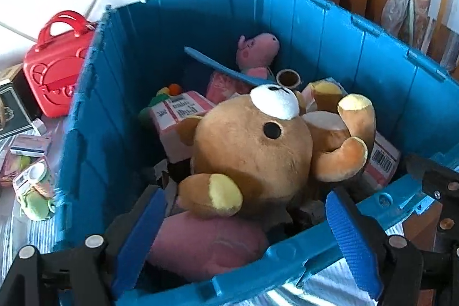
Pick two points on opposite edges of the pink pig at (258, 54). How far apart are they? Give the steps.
Physical size ≈ 9.1 cm
Endpoints: (237, 50), (274, 57)
Size in the image = √((274 − 237)² + (57 − 50)²) = 38 px
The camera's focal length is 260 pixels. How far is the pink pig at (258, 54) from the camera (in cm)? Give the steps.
Distance = focal length × physical size / size in the image = 260 × 9.1 / 38 = 62.3 cm
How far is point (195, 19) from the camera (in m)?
0.556
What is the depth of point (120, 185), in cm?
22.9
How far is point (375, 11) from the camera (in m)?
0.853
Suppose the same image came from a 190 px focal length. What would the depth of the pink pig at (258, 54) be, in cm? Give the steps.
Distance = focal length × physical size / size in the image = 190 × 9.1 / 38 = 45.5 cm
